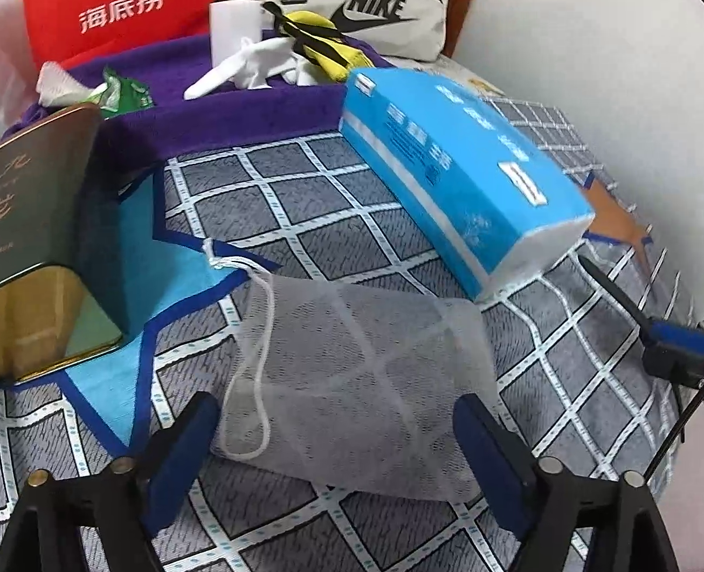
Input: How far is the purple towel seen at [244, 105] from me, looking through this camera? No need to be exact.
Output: 0.17m
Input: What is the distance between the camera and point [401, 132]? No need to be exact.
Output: 0.16m
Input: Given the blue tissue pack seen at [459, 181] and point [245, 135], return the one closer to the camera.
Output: The blue tissue pack seen at [459, 181]
